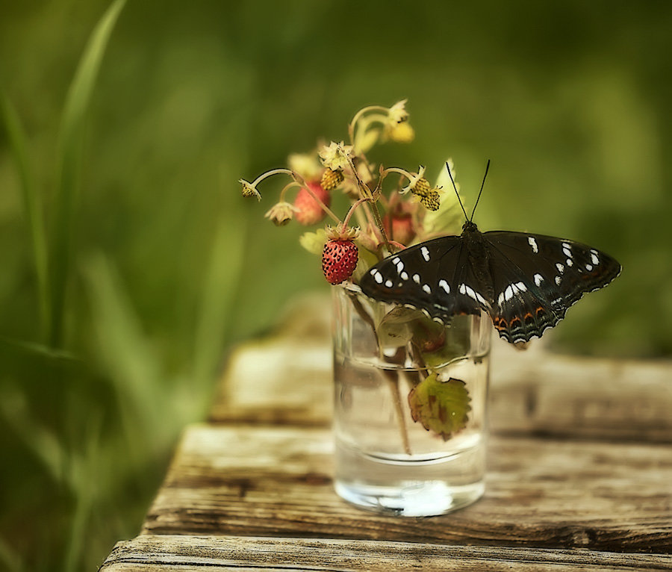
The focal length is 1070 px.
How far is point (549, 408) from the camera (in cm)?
39.2
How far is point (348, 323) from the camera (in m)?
0.319
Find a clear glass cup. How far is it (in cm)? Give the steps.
Position in the image: (402, 393)
Endpoints: (396, 306), (422, 514)
Apparent size = √((422 - 396)² + (514 - 306)²) = 210 px
Physical size ≈ 6.3 cm
Distance from the camera = focal length × physical size / apparent size = 1070 × 6.3 / 210 = 32.1 cm
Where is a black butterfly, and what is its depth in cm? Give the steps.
Position in the image: (492, 278)
Endpoints: (362, 278), (613, 278)
Apparent size = 613 - 362 = 251 px
Physical size ≈ 6.9 cm
Distance from the camera = focal length × physical size / apparent size = 1070 × 6.9 / 251 = 29.4 cm
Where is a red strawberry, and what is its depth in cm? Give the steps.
Position in the image: (310, 204)
Endpoints: (302, 224), (319, 183)
Apparent size = √((319 - 302)² + (224 - 183)²) = 44 px
Physical size ≈ 1.3 cm
Distance from the camera = focal length × physical size / apparent size = 1070 × 1.3 / 44 = 31.6 cm
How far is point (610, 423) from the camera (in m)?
0.386
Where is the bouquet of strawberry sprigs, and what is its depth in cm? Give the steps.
Position in the image: (378, 237)
Endpoints: (348, 127), (446, 437)
Apparent size = √((446 - 348)² + (437 - 127)²) = 325 px
Physical size ≈ 9.4 cm
Distance from the camera = focal length × physical size / apparent size = 1070 × 9.4 / 325 = 30.9 cm
